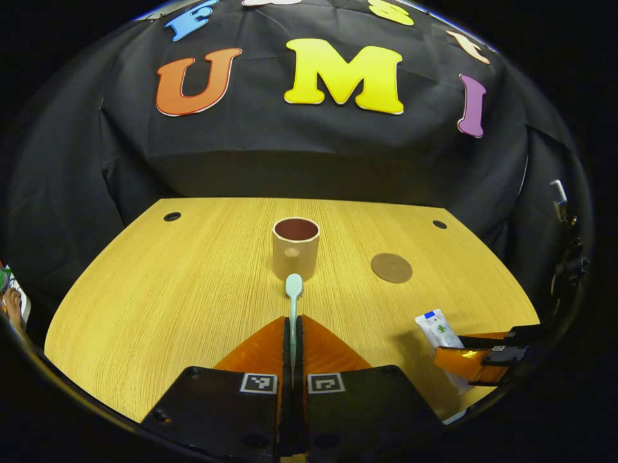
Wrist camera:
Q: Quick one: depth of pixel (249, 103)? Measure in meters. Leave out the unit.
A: 0.442
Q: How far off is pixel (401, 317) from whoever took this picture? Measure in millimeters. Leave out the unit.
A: 273
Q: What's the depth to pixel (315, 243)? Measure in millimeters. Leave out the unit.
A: 301
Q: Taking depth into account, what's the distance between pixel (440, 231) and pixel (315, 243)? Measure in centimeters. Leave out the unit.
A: 43.3
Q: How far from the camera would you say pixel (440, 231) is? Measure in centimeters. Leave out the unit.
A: 51.6
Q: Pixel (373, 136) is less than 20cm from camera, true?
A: no
